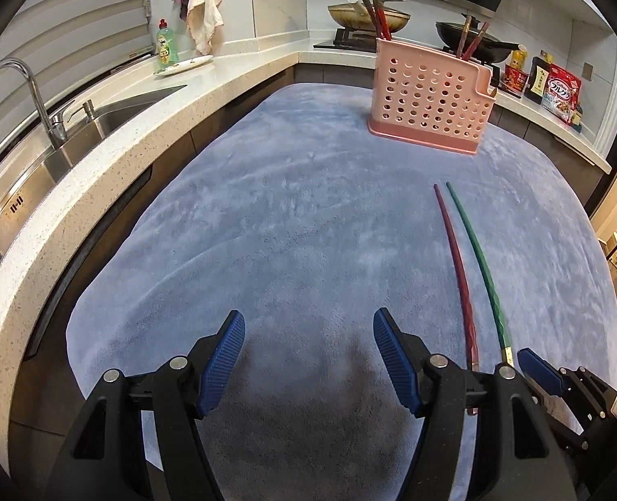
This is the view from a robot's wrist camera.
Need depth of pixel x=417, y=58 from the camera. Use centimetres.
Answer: 22.1
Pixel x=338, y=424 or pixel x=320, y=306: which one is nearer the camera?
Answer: pixel x=338, y=424
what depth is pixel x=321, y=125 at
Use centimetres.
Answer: 34.4
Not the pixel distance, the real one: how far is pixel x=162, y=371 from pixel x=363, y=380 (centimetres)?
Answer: 12.4
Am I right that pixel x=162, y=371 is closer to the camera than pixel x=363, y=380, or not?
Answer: yes
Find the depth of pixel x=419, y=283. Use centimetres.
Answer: 18.7
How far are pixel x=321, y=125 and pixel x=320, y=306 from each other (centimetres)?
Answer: 28.4
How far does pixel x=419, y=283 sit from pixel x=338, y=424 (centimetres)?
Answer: 12.3
